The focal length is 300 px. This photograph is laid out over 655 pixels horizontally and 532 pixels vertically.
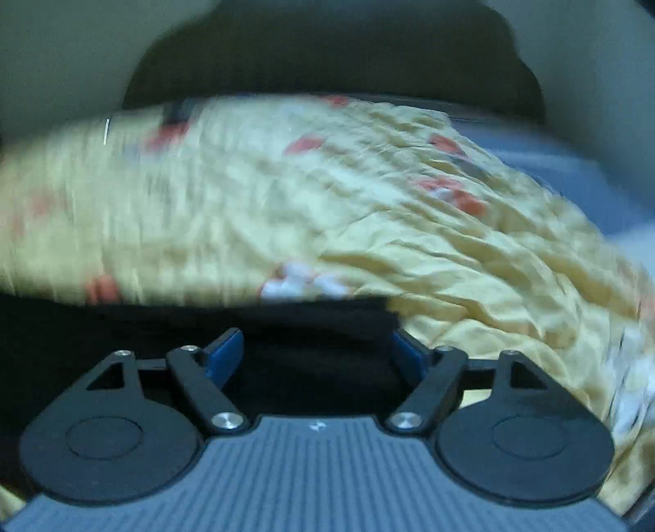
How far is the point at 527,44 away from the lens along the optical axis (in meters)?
1.096

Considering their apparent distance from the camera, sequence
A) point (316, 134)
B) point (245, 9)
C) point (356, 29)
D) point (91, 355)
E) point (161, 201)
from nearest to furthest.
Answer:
point (91, 355), point (161, 201), point (316, 134), point (245, 9), point (356, 29)

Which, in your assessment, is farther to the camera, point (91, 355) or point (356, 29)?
point (356, 29)

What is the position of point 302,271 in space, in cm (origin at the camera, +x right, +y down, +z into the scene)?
(-1.2, 0.9, 22.3)

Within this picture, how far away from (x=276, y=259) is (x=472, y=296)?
0.495 ft

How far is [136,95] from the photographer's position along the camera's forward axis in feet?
2.978

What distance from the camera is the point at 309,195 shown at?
0.310 m

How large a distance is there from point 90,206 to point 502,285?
17.74 inches

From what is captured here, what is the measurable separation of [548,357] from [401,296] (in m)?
0.125

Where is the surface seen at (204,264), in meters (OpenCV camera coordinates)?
(-0.088, 0.004, 0.224)

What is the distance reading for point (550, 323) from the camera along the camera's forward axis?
184mm

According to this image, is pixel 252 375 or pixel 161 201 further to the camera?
pixel 161 201

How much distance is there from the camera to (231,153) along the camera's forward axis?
0.407 meters

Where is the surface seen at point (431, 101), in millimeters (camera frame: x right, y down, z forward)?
(510, -710, 1181)

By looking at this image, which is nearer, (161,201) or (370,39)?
(161,201)

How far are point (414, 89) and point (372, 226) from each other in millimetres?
1214

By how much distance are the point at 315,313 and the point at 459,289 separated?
0.365ft

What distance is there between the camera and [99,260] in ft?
0.727

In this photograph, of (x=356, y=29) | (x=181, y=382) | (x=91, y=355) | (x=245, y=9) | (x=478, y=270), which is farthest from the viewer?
(x=356, y=29)

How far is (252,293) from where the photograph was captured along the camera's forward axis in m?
0.204

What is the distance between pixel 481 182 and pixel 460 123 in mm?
601

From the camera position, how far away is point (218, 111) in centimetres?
62.1

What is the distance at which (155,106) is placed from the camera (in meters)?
0.957
